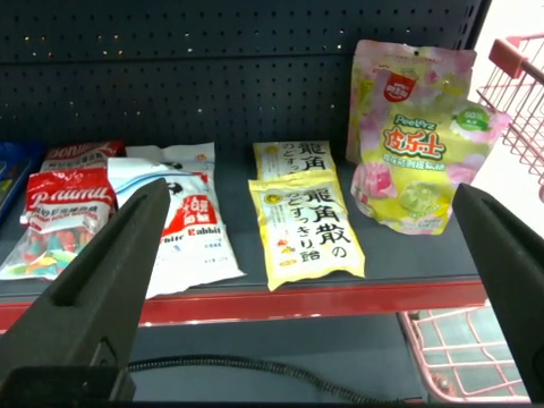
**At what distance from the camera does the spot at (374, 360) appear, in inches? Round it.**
28

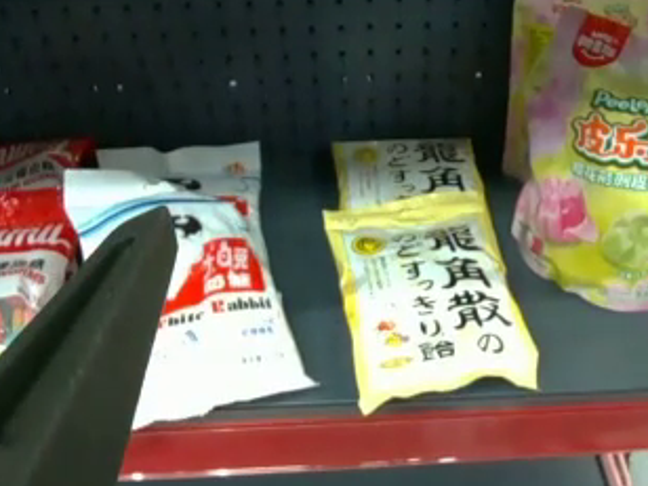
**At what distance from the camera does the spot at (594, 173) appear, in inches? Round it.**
18

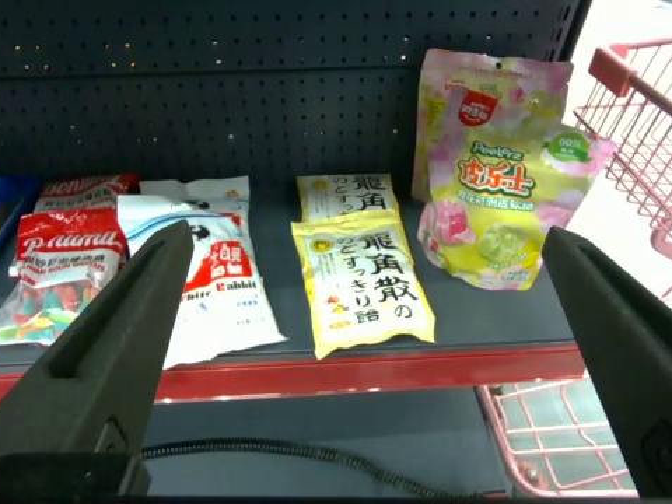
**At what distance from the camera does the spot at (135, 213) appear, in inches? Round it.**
19

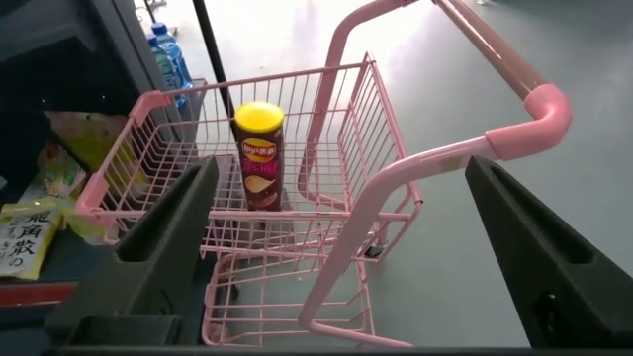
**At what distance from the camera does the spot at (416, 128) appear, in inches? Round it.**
68

